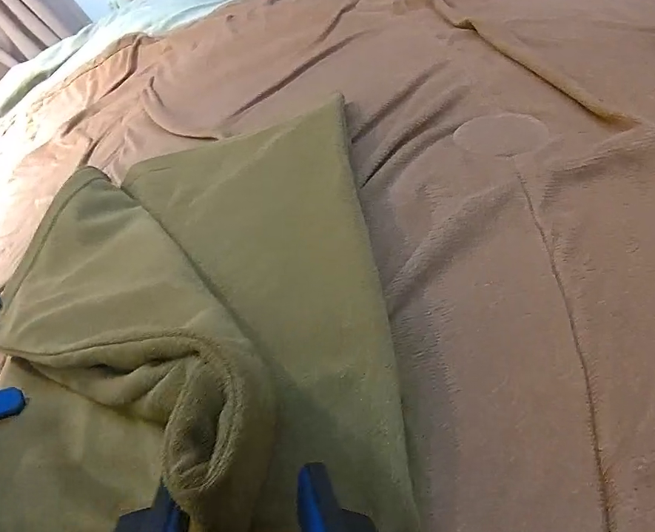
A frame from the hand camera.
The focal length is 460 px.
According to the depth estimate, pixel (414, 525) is 12.5 cm from the camera.
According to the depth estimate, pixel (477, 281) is 19.3 cm from the camera.
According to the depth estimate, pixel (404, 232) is 22.9 cm from the camera.
